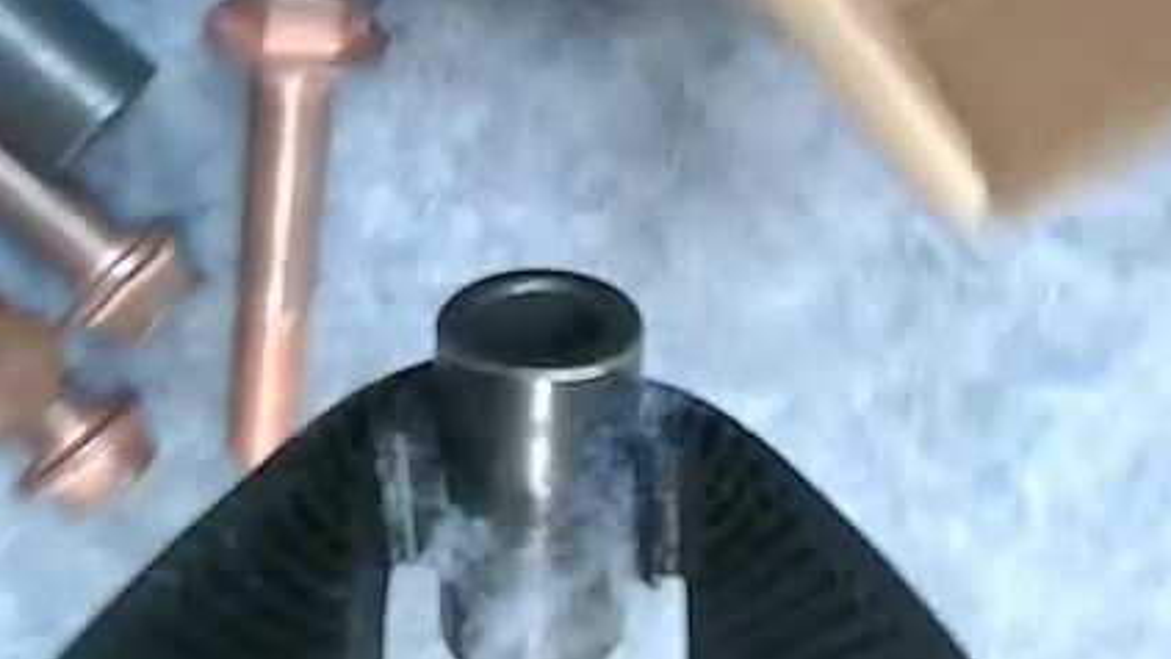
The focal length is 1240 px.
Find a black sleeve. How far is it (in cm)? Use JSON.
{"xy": [538, 447], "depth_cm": 10.9}
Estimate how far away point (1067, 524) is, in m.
0.18
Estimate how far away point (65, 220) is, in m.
0.15
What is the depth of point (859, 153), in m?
0.15
